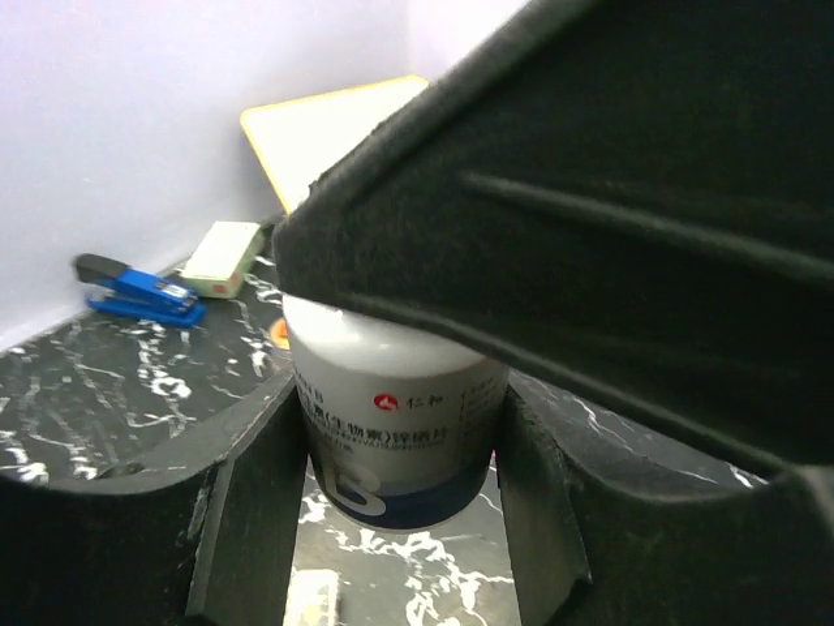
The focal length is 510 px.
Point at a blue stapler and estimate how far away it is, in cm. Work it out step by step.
Location: (137, 294)
Edges: (76, 277), (204, 309)
Size in pixels = sqrt((204 - 76)^2 + (309 - 277)^2) = 132 px
Physical size ≈ 14.8 cm
Distance from the camera = focal length * physical size / size in pixels = 510 * 14.8 / 132 = 57.2 cm
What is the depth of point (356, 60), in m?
0.771
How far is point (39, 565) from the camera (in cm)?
4.5
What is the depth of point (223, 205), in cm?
71.0
